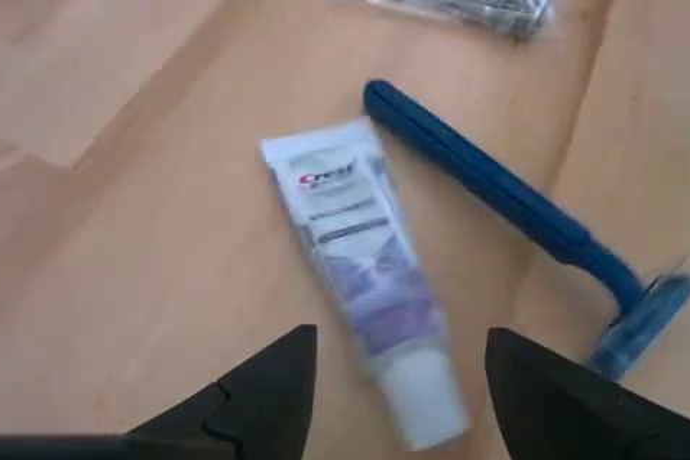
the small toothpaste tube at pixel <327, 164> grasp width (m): 0.023
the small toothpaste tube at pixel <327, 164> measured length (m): 0.098
